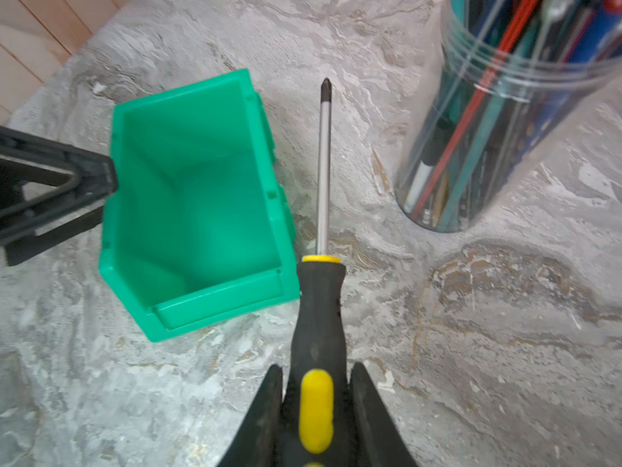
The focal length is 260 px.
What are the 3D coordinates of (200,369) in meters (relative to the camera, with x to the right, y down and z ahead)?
(-0.091, 0.104, 0.219)

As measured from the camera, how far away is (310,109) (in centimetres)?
30.4

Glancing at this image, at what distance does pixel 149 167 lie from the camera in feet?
0.832

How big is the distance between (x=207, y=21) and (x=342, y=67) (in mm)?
235

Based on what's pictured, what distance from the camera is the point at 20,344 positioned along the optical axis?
10.03 inches

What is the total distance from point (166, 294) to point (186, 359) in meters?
0.054

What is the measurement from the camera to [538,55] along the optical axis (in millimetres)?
100

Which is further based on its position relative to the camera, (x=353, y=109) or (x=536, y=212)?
(x=353, y=109)

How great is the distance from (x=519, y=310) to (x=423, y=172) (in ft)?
0.418

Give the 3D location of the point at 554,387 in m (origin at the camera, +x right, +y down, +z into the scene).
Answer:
(0.171, 0.101, 0.178)

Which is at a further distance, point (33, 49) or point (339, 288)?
point (33, 49)

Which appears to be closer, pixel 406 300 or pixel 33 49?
pixel 406 300

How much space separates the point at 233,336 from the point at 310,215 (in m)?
0.121

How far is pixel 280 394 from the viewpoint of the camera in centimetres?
8.2

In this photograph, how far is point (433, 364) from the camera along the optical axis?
0.637 ft

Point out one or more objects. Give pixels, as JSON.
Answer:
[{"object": "screwdriver", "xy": [318, 308]}]

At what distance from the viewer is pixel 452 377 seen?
0.189m

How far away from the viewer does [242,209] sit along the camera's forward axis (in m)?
0.267
